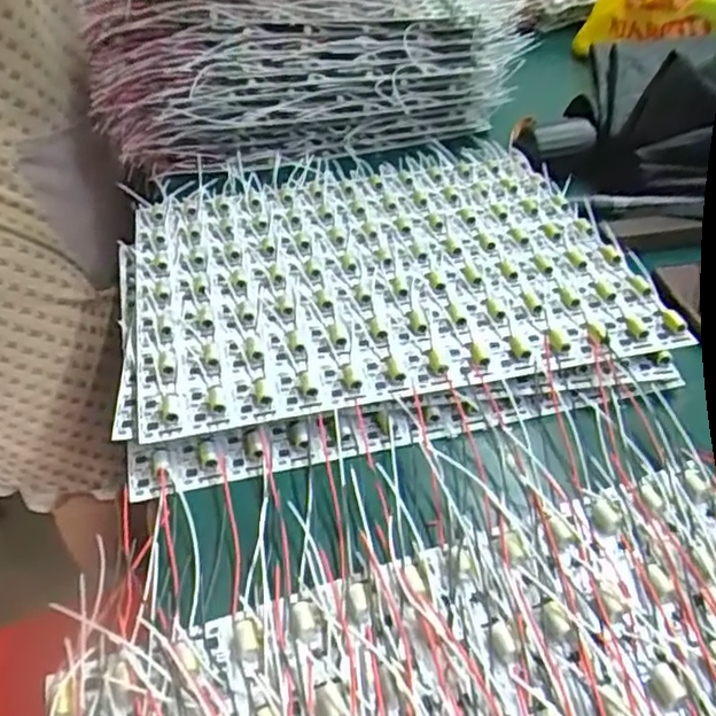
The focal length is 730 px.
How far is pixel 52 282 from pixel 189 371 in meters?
0.320

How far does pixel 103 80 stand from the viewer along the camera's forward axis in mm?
561

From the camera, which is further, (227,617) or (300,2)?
(300,2)

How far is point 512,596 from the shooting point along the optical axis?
289 millimetres

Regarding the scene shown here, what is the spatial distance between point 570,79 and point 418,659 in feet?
2.070

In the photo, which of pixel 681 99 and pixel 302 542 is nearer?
pixel 302 542

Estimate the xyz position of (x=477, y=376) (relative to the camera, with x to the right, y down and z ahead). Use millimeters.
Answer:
(61, 10, 370)

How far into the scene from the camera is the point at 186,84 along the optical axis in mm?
544

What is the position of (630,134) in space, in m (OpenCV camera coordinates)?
(0.193, -0.158, 0.517)

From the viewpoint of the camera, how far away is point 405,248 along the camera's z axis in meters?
0.459

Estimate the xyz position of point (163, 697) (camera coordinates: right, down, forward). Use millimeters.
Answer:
(-69, 120, 258)

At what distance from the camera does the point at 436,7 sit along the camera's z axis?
0.550m

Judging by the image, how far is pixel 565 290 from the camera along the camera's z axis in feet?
1.368

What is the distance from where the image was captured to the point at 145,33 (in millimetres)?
544

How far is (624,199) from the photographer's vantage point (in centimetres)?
50.7

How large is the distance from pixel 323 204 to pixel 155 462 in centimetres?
23.5

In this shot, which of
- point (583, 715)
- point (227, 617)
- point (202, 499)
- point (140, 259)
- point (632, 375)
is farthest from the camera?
point (140, 259)

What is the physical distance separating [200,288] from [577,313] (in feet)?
0.714

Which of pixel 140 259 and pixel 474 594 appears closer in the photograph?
pixel 474 594

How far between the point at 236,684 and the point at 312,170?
1.256 ft

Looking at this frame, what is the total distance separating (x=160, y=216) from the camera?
0.507m

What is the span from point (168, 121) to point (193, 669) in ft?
1.417

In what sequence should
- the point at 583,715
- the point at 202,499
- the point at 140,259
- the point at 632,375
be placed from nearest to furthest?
the point at 583,715, the point at 202,499, the point at 632,375, the point at 140,259
